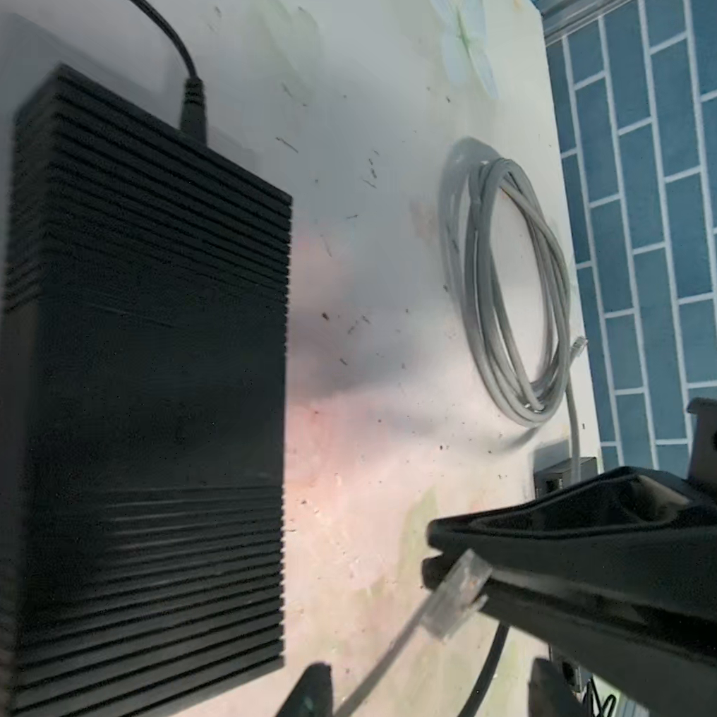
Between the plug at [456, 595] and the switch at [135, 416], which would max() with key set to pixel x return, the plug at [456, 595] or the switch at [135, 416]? the plug
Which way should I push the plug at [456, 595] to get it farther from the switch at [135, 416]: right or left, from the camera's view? right
